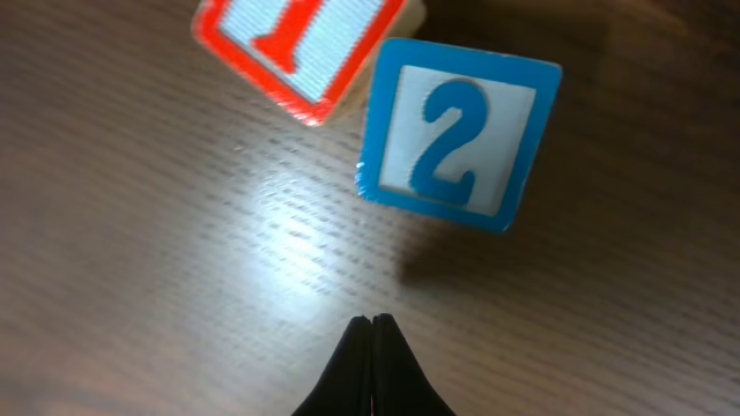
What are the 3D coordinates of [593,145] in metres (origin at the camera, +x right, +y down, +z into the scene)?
(0.054, -0.014, 0.088)

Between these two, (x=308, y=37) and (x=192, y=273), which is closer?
(x=308, y=37)

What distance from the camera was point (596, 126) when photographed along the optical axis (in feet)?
0.28

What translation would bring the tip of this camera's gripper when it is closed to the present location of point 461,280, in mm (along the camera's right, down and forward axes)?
(27, -14, 12)

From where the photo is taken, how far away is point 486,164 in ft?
0.21

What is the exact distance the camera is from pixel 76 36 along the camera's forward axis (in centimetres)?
10.5

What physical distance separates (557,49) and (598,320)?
7.2 cm

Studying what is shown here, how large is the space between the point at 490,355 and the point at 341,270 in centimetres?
5.2

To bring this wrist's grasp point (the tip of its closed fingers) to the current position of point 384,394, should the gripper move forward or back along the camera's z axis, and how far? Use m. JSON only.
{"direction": "back", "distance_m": 0.035}

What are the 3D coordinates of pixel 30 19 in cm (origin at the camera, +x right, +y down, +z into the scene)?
(-9.6, -5.3, 10.6)

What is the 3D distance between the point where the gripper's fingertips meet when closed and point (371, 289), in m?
0.02

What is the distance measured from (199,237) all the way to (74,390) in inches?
4.22

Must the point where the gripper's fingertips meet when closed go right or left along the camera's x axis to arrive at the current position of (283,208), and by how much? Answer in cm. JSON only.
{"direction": "left", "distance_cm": 2.4}

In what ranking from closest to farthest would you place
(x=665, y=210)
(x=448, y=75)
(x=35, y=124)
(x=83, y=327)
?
(x=448, y=75)
(x=665, y=210)
(x=35, y=124)
(x=83, y=327)

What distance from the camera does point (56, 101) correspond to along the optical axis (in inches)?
4.48

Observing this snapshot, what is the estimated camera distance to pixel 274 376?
13.3 cm

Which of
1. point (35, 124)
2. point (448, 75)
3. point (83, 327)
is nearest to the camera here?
point (448, 75)

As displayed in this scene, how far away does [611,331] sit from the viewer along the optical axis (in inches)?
4.03

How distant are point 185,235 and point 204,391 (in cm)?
6.6

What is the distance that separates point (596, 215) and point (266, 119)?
0.292ft

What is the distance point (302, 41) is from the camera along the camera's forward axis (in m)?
0.07

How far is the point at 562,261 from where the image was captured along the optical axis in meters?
0.10

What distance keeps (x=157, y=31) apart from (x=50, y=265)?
0.327ft

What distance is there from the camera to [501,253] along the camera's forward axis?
101 millimetres

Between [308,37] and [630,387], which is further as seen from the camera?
[630,387]

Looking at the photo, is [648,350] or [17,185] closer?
[648,350]

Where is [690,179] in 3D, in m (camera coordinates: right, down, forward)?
(0.075, -0.006, 0.086)
